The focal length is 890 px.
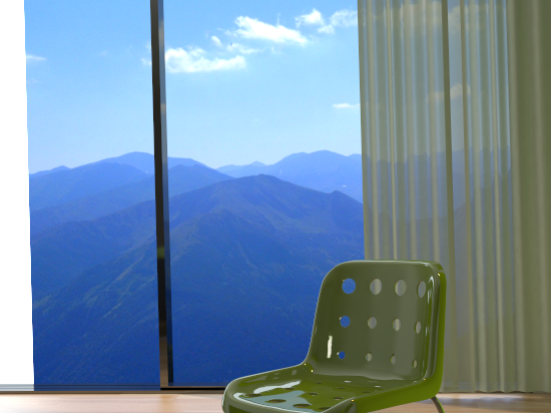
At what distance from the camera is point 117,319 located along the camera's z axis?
10741 millimetres

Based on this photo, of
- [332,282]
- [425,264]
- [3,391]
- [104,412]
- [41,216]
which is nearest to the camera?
[425,264]

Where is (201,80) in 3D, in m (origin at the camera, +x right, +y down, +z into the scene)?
(-0.90, -1.54, 10.89)

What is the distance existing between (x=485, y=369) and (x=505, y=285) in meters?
0.42

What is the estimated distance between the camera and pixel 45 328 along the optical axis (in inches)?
411

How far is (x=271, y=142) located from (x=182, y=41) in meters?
1.65

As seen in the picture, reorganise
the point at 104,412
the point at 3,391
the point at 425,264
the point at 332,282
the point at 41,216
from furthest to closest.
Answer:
the point at 41,216
the point at 3,391
the point at 104,412
the point at 332,282
the point at 425,264

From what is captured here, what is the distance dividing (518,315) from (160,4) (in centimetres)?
245

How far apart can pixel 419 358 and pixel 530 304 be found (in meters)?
2.03

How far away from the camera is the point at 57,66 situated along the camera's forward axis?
10.6 metres

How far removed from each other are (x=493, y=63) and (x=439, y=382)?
2363 millimetres

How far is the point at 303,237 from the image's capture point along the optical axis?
10793 mm

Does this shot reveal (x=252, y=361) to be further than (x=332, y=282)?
Yes

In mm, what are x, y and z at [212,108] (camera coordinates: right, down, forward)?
(-764, -1193, 10892)

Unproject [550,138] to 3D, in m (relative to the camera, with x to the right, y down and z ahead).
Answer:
(1.32, -0.32, 4.24)

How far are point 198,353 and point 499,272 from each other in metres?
7.02

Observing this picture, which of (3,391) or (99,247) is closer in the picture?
(3,391)

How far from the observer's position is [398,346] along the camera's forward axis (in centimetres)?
249

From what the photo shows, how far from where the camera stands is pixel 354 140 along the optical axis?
1072 cm

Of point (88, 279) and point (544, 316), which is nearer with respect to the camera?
point (544, 316)

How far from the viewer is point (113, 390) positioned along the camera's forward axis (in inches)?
185

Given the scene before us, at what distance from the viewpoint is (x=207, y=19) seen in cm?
1091

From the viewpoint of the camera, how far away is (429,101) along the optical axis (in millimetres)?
4354
